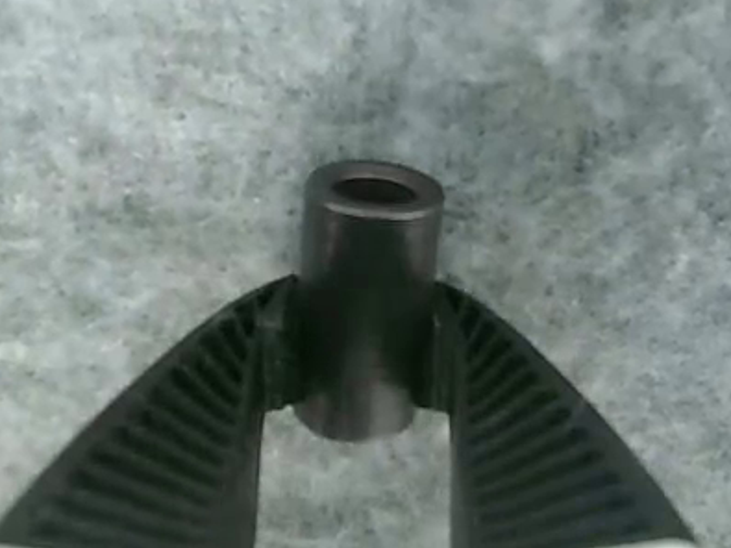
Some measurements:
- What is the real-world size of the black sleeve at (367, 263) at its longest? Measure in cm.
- Roughly 3.9 cm
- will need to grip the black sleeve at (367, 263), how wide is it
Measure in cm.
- Roughly 1.7 cm
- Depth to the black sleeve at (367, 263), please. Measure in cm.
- Roughly 10.8 cm
